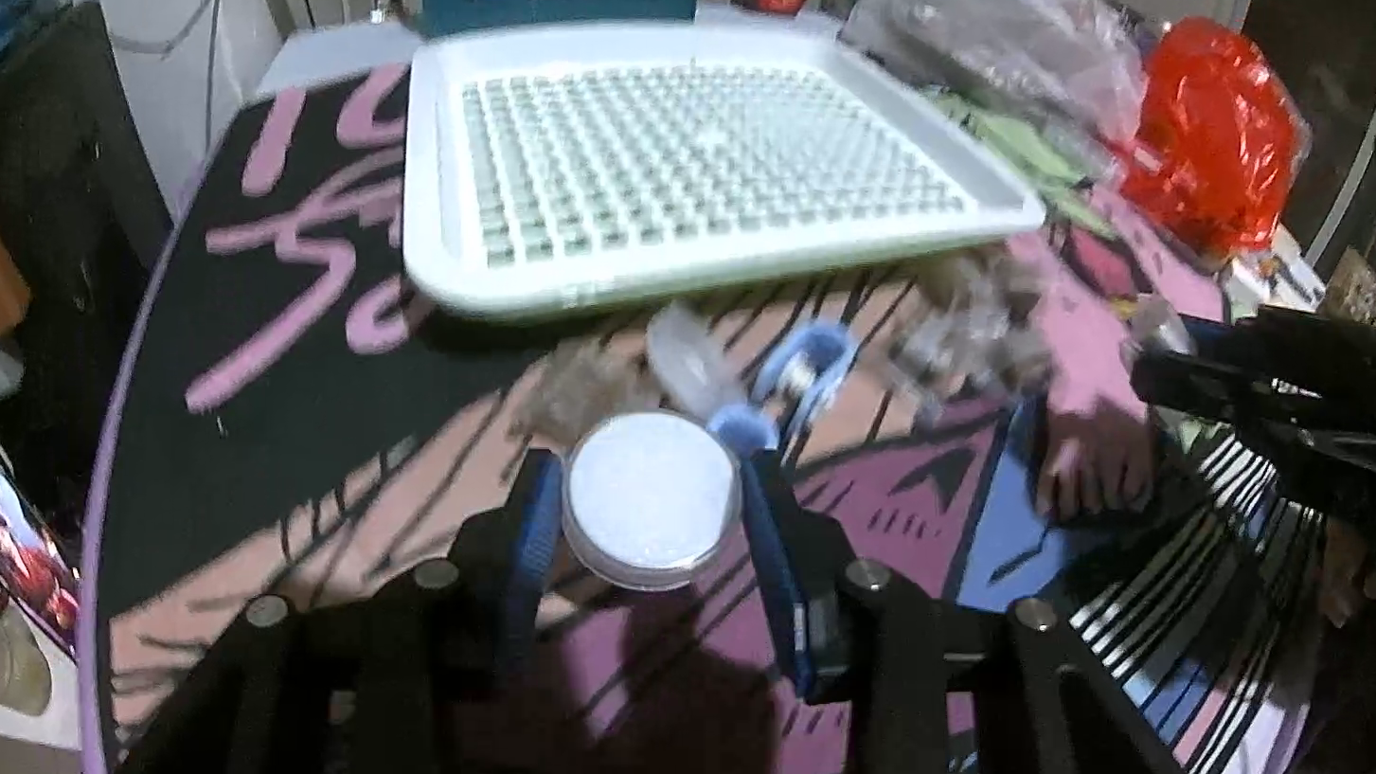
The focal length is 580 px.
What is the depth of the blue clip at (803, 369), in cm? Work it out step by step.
True size ≈ 2.6 cm
Edges: (778, 344), (832, 398)
Apparent size = √((832 - 778)² + (398 - 344)²) = 76 px
Distance from the camera = focal length · true size / apparent size = 580 · 2.6 / 76 = 19.8 cm
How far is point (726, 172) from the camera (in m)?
0.289
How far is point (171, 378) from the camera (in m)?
0.172
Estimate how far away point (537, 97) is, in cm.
33.3
